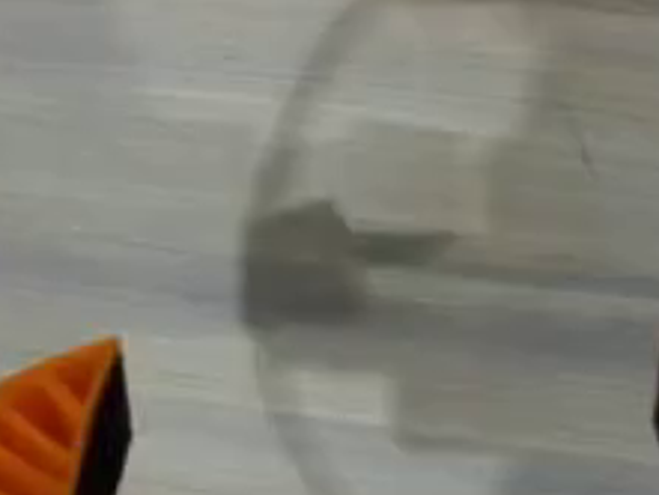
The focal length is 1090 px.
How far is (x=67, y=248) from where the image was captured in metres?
0.37

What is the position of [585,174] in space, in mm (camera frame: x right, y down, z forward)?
(82, -23, 349)

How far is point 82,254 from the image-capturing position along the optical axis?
36.9cm

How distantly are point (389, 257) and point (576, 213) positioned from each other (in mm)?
63

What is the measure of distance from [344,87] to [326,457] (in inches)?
4.96

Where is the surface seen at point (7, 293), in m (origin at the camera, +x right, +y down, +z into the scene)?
(-0.108, 0.016, 0.374)

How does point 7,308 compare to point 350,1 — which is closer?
point 350,1

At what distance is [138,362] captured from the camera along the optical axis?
375 mm

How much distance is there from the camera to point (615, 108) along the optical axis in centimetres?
34.4

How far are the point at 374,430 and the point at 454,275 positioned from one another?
6.1cm

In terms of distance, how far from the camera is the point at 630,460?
36.5cm

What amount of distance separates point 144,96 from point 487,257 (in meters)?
0.12

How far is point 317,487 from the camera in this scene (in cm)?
37.7

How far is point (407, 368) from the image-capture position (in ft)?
1.20

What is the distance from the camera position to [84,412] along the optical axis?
0.526 feet

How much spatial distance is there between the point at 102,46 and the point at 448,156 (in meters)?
0.12

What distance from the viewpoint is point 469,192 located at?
35.3 centimetres

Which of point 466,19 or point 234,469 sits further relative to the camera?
point 234,469

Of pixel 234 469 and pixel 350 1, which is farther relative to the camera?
pixel 234 469

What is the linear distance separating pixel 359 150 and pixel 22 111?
110 millimetres

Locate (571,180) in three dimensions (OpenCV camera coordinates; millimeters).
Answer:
(78, -21, 349)
